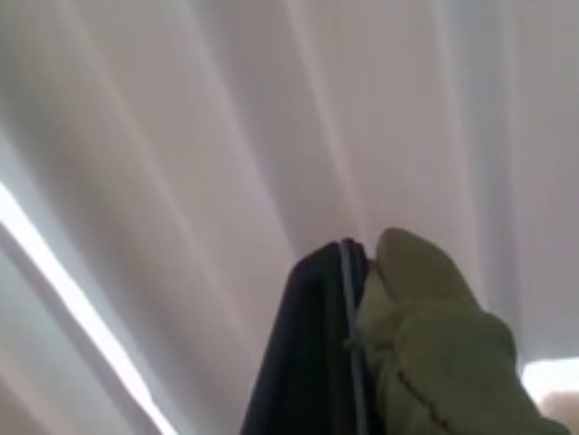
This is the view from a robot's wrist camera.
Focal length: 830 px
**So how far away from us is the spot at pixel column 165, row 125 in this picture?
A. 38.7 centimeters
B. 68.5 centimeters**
B

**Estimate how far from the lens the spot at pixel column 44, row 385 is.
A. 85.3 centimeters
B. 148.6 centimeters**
A

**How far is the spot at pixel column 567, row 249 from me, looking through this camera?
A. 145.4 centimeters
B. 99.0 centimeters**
B

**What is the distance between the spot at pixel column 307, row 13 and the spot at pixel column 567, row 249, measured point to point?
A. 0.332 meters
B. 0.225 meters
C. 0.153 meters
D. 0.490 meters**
D

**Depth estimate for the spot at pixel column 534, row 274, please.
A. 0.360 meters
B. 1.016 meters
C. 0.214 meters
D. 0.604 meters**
B

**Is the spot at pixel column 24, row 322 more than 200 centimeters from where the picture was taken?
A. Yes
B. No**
B

